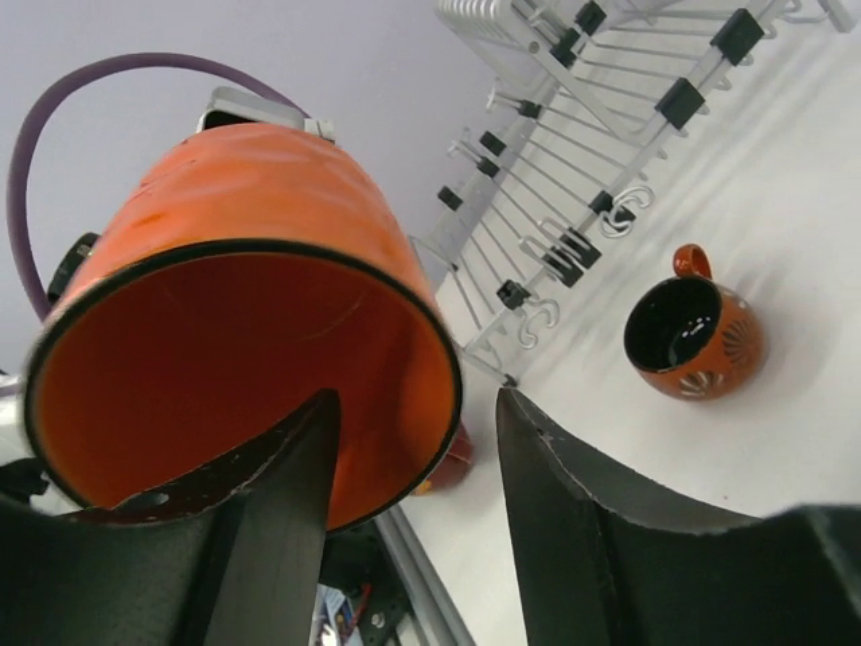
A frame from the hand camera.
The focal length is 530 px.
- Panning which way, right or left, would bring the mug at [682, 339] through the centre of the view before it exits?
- right
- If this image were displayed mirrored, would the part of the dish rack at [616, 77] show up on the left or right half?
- left
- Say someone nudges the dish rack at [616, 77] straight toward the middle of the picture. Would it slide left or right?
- left
